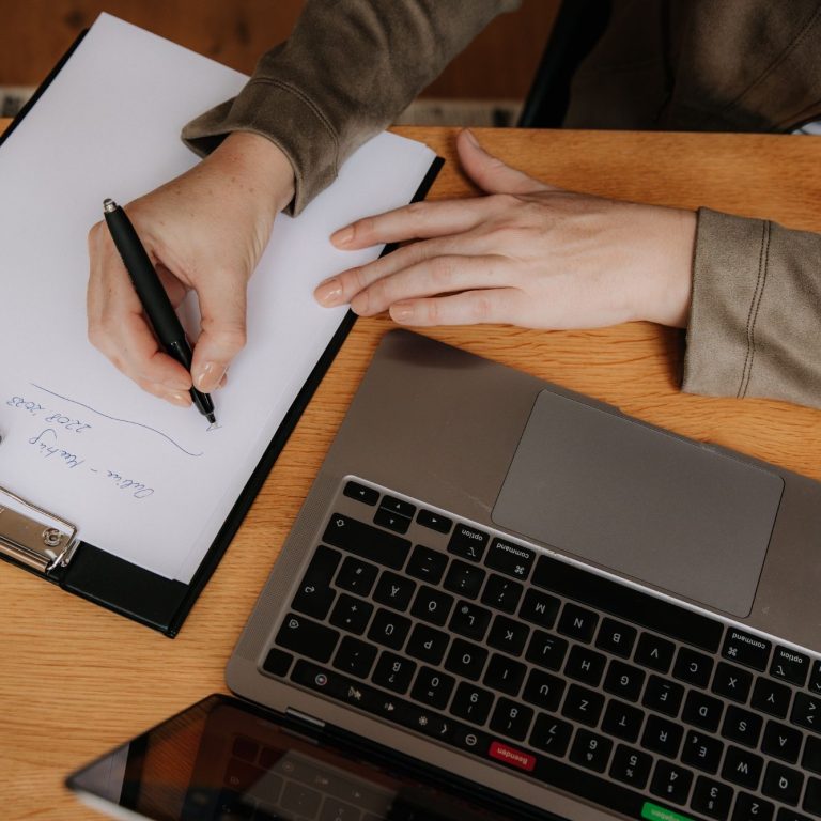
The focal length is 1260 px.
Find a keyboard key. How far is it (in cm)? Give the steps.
Position in the image: (626, 603)
Edge pixels: (535, 569), (721, 639)
Size in the image = √((721 - 535)² + (639 - 569)²) = 199 px
Real size ≈ 9.2 cm
Distance from the camera = focal length · real size / size in the image = 1260 · 9.2 / 199 = 58.3 cm
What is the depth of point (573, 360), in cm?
64.1
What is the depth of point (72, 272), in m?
0.624
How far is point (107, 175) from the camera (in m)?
0.645
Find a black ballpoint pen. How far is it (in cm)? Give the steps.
Position in the image: (154, 296)
Edge pixels: (107, 200), (214, 422)
Size in the image = √((214 - 107)² + (422 - 200)²) = 246 px
Real size ≈ 11.2 cm
Distance from the camera = focal length · real size / size in the image = 1260 · 11.2 / 246 = 57.4 cm
